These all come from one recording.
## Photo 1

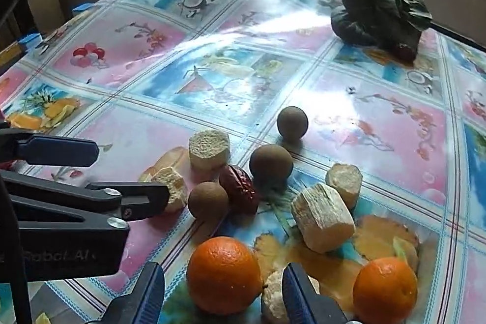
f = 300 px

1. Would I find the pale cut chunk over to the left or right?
Right
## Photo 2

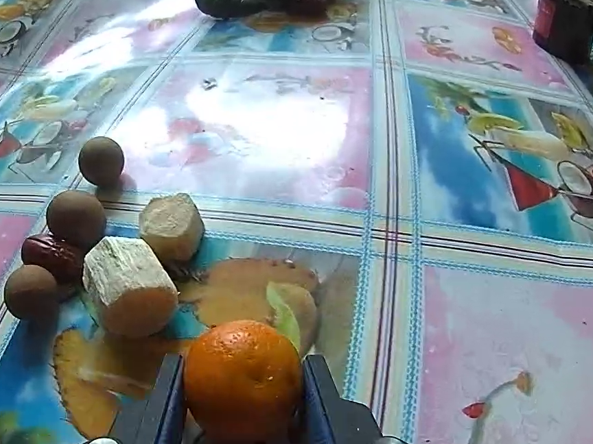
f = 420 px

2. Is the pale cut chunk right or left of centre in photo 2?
Left
